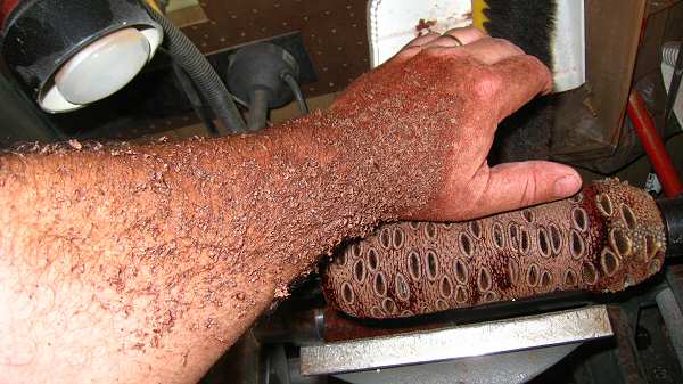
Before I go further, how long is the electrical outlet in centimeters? Approx. 11.2 cm
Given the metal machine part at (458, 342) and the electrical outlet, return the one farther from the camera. The electrical outlet
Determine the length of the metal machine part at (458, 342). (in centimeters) Approx. 21.3 cm
